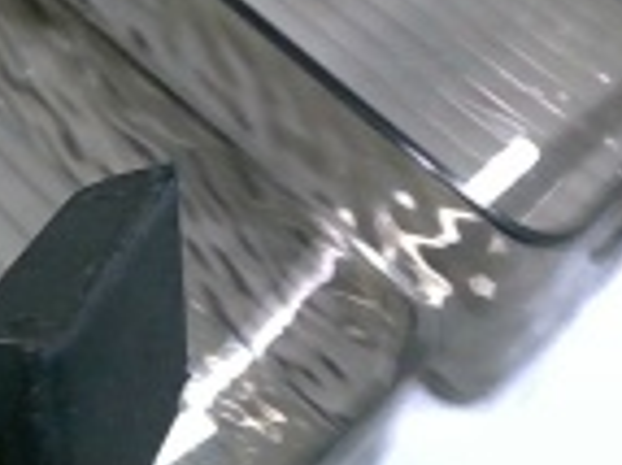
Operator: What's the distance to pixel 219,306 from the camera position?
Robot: Roughly 0.228m.
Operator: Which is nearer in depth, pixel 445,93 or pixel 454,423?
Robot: Pixel 454,423.
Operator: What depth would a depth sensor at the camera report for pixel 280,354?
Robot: Roughly 0.222m.
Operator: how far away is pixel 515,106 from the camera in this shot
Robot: Roughly 0.275m.
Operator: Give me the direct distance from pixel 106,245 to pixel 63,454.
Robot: Roughly 0.019m.
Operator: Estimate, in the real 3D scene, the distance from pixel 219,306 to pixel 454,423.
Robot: Roughly 0.062m.
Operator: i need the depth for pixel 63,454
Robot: Roughly 0.072m.
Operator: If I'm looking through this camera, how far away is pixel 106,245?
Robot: Roughly 0.084m.
